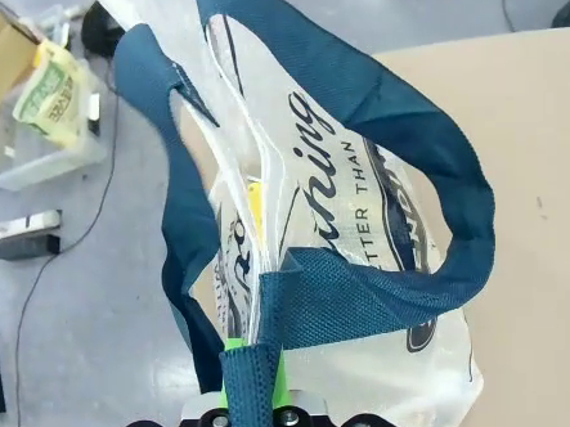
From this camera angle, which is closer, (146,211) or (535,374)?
(535,374)

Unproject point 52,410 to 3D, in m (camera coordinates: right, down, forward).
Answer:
(-0.828, 0.688, 1.403)

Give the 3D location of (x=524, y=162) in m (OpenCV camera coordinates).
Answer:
(0.209, -0.048, 0.370)

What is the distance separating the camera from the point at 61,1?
6.121 ft

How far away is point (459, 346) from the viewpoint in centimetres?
31.6

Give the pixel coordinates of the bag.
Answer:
[359, 198]

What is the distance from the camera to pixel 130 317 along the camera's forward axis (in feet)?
4.596

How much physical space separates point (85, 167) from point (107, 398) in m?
0.817

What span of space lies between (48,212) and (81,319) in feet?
1.383

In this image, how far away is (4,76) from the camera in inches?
60.54

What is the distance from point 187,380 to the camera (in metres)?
1.307

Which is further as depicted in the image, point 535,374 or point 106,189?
point 106,189

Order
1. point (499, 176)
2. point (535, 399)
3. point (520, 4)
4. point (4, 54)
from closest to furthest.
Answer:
point (535, 399) → point (499, 176) → point (520, 4) → point (4, 54)

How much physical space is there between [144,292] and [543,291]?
4.151 feet

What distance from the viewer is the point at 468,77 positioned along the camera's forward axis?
0.401 meters

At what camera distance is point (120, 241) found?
1.477 meters

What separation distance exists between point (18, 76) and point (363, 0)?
1.315 m

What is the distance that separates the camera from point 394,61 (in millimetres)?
424
